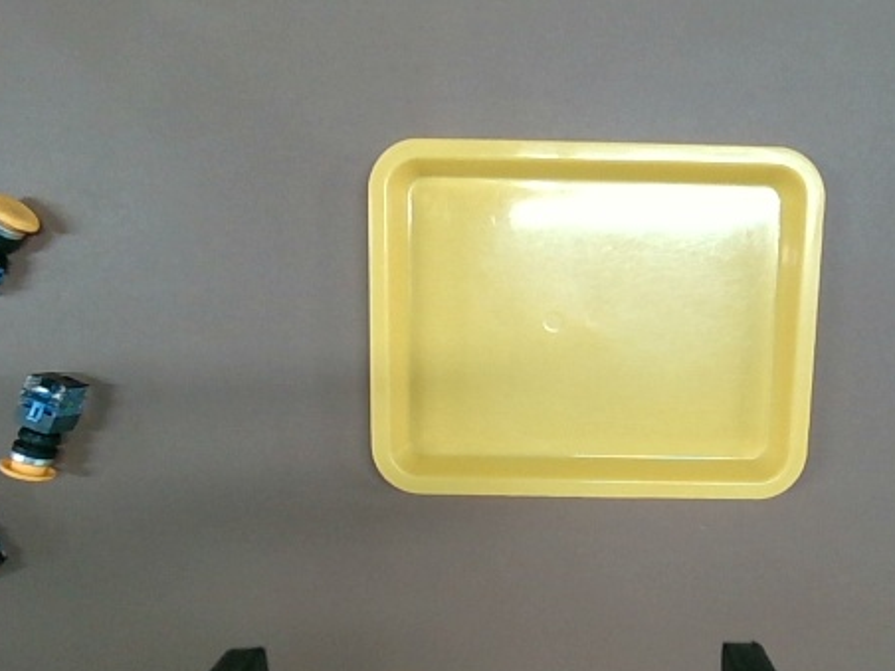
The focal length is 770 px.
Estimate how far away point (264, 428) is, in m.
0.607
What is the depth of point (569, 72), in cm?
56.9
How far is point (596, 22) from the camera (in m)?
0.564
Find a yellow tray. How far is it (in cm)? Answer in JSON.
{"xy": [593, 311], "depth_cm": 59.5}
